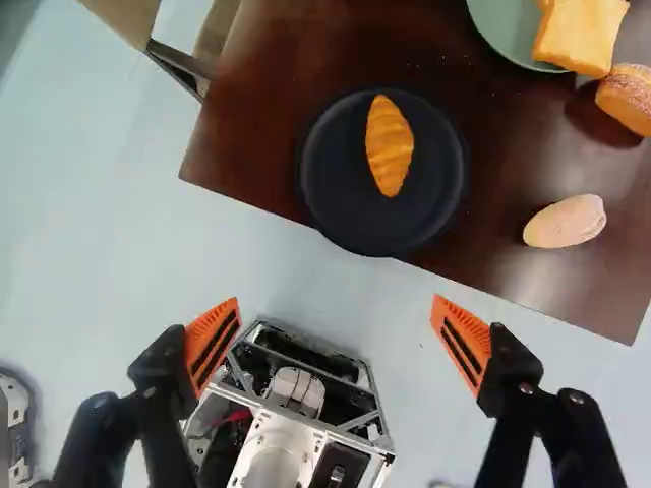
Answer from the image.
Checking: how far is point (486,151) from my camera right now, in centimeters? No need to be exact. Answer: 37
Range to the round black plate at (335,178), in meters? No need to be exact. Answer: 0.37
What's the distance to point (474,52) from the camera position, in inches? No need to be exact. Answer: 14
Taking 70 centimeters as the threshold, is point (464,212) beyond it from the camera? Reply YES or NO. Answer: NO
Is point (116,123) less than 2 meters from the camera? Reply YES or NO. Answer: YES
